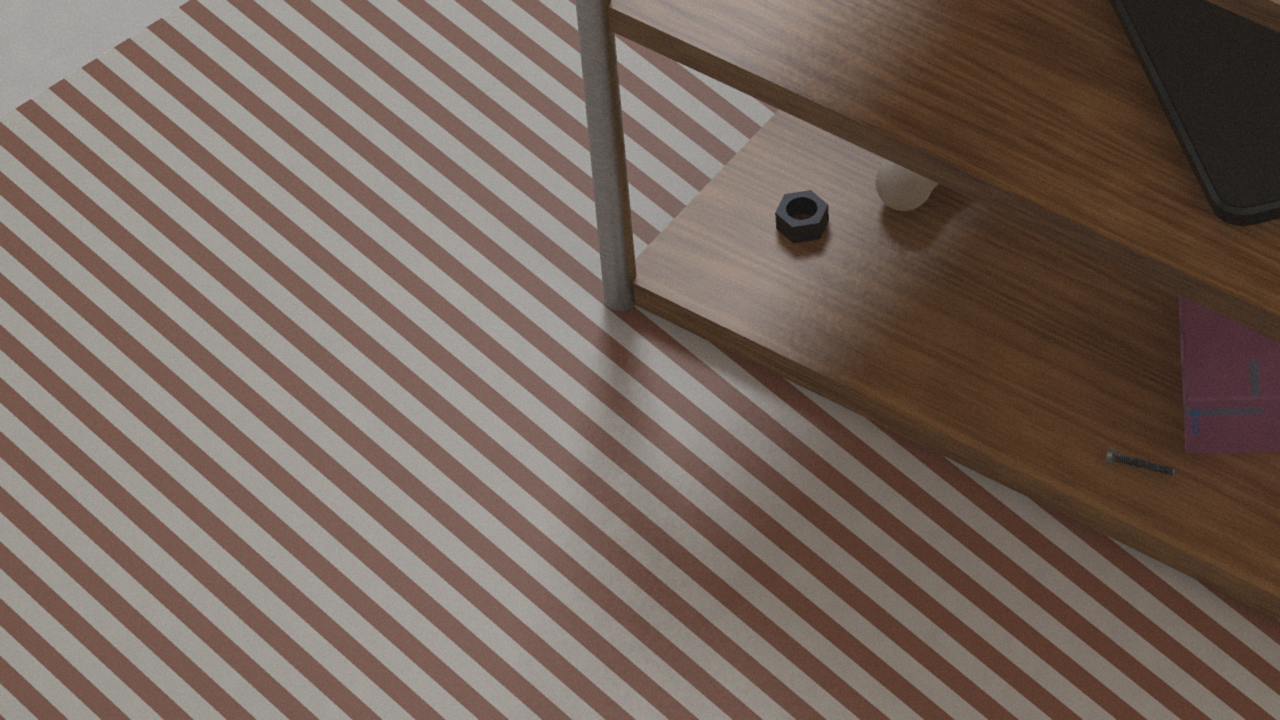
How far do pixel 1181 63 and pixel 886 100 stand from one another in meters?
0.094

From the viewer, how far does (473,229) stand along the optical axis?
202.7cm

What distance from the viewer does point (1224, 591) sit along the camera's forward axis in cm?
189.2

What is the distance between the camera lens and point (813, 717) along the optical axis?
187.0 cm

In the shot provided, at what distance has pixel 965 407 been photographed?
1939 millimetres

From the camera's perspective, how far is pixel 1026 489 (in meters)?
1.923

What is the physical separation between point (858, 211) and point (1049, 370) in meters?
0.099

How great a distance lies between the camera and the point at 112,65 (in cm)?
209.3

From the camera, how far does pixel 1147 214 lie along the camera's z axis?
71.37 inches

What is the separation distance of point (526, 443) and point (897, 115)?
0.634 ft

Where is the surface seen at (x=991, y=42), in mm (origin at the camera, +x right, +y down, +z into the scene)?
(113, -102, 1869)

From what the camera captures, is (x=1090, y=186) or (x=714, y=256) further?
(x=714, y=256)

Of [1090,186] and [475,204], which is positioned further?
[475,204]

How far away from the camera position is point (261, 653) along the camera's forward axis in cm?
190.2

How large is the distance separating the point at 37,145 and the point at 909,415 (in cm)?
34.4

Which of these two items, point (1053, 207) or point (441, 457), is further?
point (441, 457)

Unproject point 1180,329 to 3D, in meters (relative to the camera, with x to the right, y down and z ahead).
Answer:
(0.181, -0.010, 1.946)
